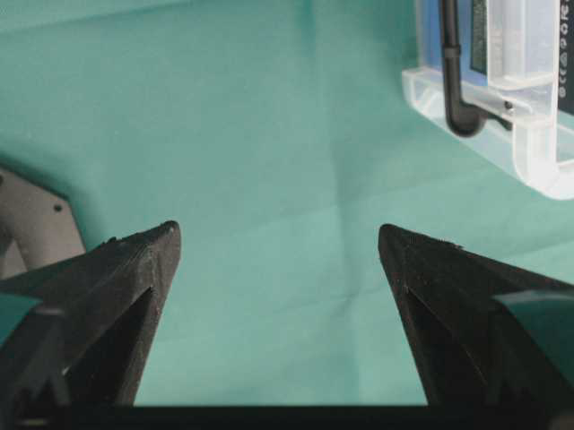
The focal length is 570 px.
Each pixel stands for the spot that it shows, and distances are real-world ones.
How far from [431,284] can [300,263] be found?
1.097ft

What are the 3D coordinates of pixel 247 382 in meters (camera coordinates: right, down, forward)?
(-0.025, 0.149, 0.493)

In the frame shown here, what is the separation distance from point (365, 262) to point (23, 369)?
15.54 inches

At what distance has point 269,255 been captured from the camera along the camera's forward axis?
0.448 meters

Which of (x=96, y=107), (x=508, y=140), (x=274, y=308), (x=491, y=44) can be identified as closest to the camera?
(x=491, y=44)

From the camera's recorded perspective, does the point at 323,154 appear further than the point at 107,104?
Yes

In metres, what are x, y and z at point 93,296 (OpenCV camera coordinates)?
(-0.034, 0.016, 0.104)

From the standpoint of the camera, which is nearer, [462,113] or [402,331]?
[462,113]

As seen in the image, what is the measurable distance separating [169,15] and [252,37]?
0.056 m

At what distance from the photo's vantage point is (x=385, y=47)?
40.1 cm

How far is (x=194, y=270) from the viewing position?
44.0cm

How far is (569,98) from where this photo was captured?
309 mm

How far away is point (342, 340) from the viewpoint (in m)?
0.494

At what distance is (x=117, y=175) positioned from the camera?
0.400 metres

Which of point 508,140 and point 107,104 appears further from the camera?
point 107,104

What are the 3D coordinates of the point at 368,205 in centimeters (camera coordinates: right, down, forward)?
(7.1, -0.4, 44.7)

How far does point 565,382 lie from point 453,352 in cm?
4.3

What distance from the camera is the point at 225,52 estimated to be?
1.251ft

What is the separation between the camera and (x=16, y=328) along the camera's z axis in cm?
9.1

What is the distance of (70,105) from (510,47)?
27.1cm

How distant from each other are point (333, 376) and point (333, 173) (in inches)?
7.58

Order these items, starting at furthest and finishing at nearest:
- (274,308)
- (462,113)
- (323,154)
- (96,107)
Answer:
(274,308) > (323,154) > (96,107) > (462,113)

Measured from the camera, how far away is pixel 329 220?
1.462 feet
